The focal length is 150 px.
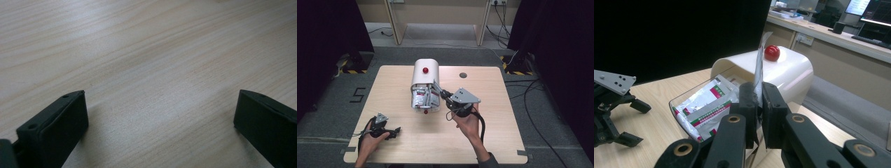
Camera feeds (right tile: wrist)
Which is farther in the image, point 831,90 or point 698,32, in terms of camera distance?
point 831,90

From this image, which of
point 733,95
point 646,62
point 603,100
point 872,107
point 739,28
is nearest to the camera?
point 733,95

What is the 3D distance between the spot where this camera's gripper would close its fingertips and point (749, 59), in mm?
126

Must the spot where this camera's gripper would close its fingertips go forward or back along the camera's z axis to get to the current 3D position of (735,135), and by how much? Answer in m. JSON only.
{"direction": "back", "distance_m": 0.053}

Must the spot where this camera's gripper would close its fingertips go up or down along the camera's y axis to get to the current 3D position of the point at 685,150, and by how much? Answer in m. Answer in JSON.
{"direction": "down", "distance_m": 0.018}

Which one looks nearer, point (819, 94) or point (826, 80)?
point (826, 80)

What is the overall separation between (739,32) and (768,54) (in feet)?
3.443

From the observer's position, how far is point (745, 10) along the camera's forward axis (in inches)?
45.05

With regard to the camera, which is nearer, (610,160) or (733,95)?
(733,95)

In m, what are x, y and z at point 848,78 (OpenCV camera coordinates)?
(0.936, -0.045, 1.331)

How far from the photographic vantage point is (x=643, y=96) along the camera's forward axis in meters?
0.420

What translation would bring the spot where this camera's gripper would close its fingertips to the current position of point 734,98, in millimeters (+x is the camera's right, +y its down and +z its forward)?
(-19, 14, 93)

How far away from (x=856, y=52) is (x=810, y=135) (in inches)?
59.58

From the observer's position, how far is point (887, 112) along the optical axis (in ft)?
5.786

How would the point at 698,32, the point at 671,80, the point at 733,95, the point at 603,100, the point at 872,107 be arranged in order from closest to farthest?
the point at 733,95
the point at 603,100
the point at 671,80
the point at 698,32
the point at 872,107

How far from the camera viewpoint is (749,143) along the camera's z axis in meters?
0.078

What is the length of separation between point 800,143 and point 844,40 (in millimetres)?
1502

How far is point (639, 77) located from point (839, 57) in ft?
4.968

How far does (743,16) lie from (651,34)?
66.5cm

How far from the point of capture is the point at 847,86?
4.447ft

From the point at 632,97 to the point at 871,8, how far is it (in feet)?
6.299

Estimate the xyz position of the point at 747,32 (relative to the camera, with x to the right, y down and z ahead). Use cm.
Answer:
(4.6, -43.7, 127.7)

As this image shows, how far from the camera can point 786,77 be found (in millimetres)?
220

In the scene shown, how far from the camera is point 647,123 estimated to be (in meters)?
0.350

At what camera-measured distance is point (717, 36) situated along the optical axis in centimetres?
109.6

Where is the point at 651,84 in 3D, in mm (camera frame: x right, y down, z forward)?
(-282, 1, 469)

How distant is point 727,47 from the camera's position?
3.996ft
